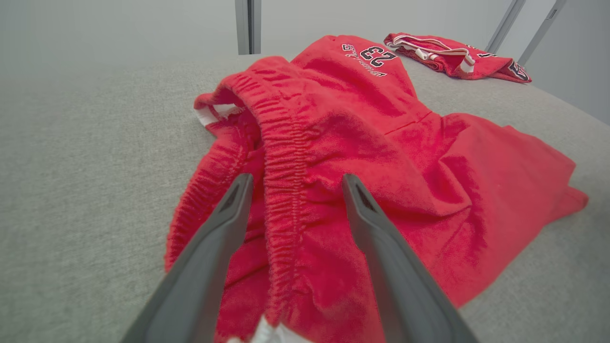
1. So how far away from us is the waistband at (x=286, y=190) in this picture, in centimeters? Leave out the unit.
11.4
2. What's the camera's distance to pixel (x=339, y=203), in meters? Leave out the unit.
0.121
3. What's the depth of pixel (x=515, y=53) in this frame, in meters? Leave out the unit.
1.031
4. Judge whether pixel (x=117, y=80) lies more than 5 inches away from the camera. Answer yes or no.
Yes
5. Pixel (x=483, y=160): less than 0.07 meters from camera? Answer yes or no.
No
